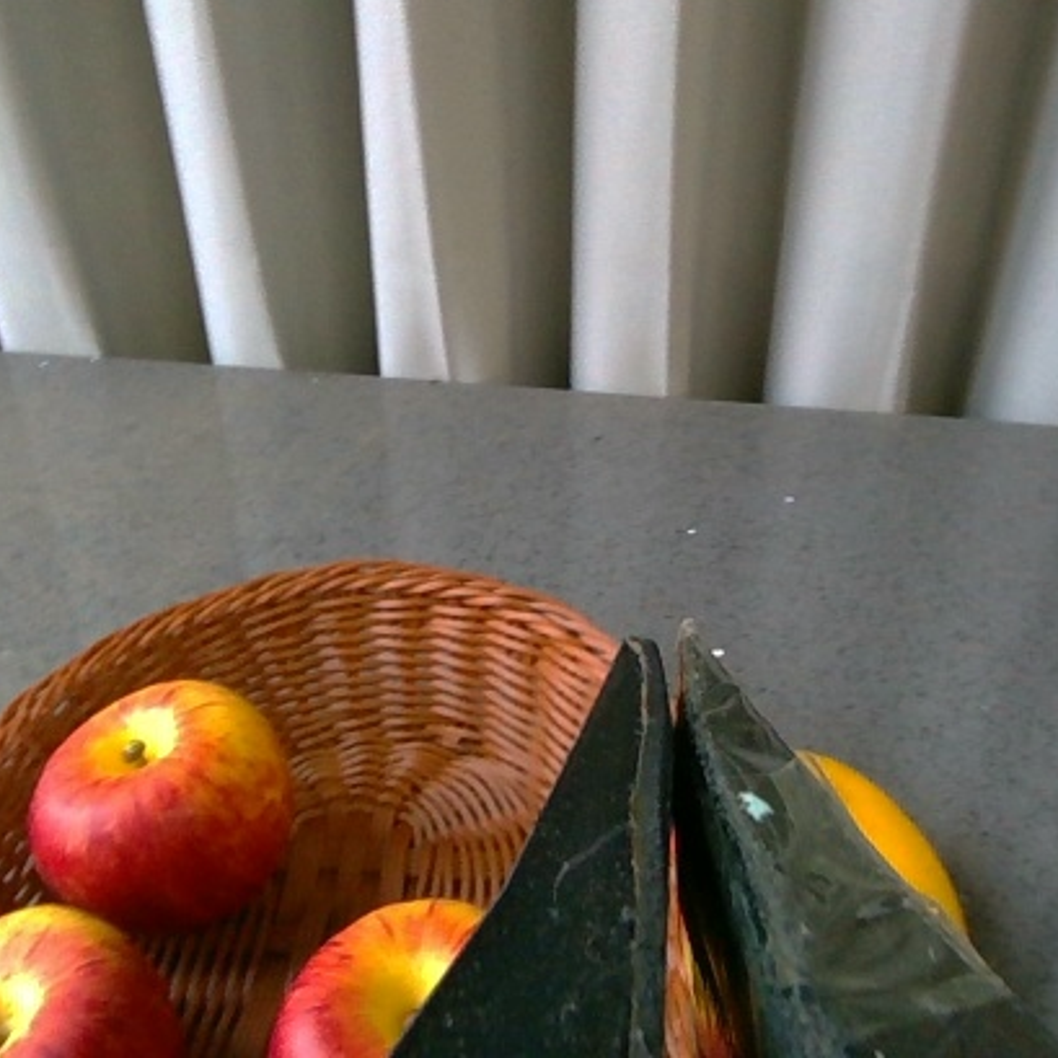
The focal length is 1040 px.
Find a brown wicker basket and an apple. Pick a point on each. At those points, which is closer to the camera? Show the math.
Brown wicker basket: at (425, 694), depth ≈ 40.3 cm
Apple: at (161, 805), depth ≈ 29.0 cm
Compare the depths: 29.0 < 40.3
Closer: apple
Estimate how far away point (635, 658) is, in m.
0.095
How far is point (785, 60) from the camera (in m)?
0.597
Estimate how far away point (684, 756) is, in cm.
8.3
